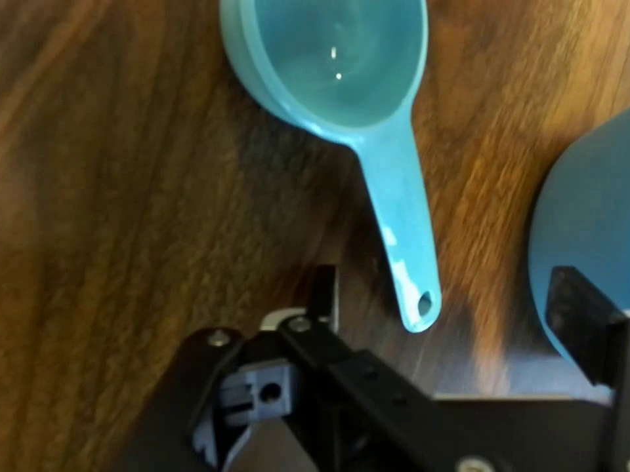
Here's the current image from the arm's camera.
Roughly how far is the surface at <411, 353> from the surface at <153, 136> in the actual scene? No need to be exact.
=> 0.12 meters.
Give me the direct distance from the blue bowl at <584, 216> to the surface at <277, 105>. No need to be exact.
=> 0.13 meters.
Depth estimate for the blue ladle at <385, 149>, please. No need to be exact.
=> 0.14 meters.
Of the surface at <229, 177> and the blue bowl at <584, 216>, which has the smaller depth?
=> The surface at <229, 177>.
